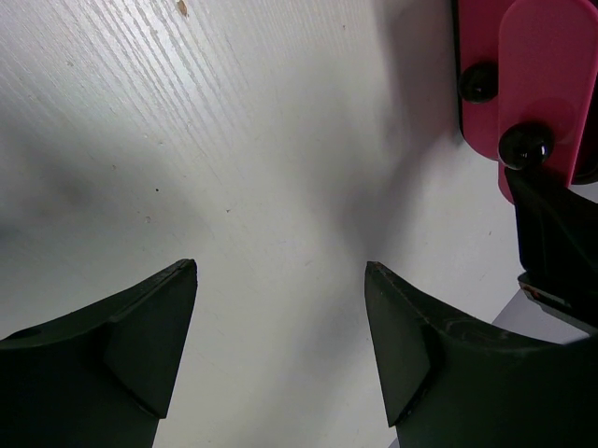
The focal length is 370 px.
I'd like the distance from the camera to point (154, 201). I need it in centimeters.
about 19.7 cm
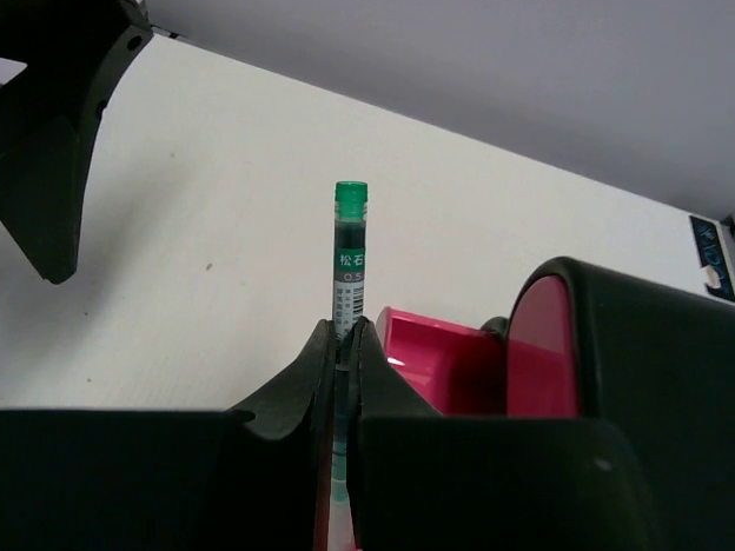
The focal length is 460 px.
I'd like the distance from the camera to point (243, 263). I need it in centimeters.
about 36.2 cm
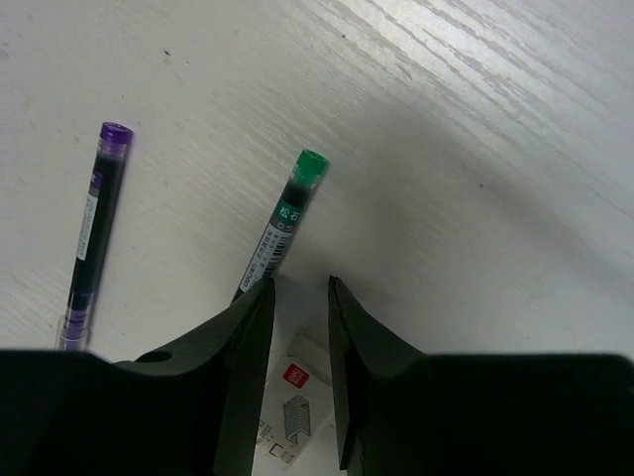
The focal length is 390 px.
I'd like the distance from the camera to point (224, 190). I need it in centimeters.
about 14.7 cm
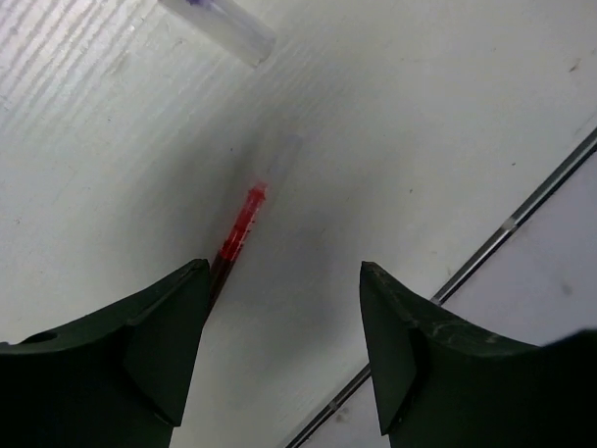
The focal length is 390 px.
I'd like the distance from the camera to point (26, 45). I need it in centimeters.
about 13.5 cm
